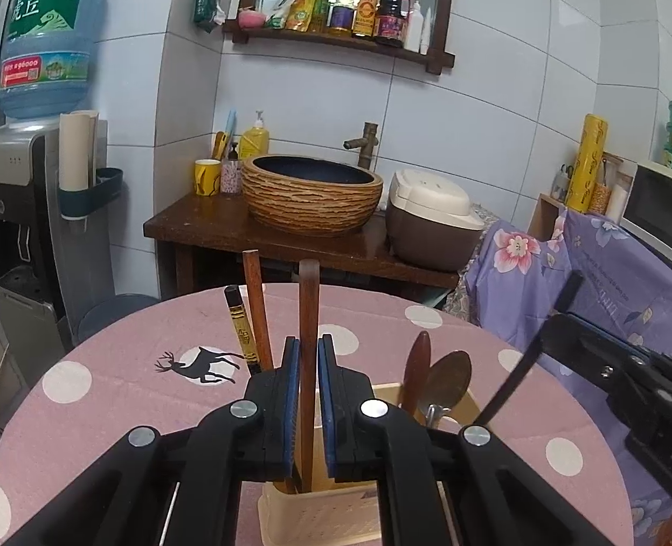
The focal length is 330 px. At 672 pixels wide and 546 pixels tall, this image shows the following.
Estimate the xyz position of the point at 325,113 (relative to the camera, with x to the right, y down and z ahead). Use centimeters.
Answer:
(-2.9, -53.2, 102.0)

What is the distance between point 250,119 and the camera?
102.3 centimetres

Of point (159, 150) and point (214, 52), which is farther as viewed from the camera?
point (214, 52)

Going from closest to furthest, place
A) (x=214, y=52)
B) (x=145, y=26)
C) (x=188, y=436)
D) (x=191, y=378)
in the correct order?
(x=188, y=436), (x=191, y=378), (x=145, y=26), (x=214, y=52)

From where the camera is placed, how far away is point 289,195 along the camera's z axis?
28.43 inches

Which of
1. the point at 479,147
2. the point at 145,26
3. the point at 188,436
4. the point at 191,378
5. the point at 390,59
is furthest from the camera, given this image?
the point at 479,147

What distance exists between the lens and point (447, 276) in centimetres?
76.5

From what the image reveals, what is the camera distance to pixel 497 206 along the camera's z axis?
45.83 inches

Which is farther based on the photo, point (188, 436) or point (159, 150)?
point (159, 150)

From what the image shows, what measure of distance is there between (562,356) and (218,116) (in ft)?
3.887

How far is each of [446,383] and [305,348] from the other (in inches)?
5.12

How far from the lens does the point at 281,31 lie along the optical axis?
81.2cm

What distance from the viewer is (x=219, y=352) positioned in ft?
1.328

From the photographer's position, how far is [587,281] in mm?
810

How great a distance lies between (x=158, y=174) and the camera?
0.745m

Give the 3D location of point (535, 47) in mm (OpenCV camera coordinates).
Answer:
(782, -829, 859)

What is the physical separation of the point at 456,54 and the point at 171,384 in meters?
1.219

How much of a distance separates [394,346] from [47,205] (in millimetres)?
749

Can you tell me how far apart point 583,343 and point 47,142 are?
32.22 inches

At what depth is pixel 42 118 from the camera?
1.525ft

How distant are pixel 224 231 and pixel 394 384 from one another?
0.644 m

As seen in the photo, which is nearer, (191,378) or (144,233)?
(191,378)

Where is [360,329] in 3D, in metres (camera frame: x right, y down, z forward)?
(0.038, 0.088, 0.512)
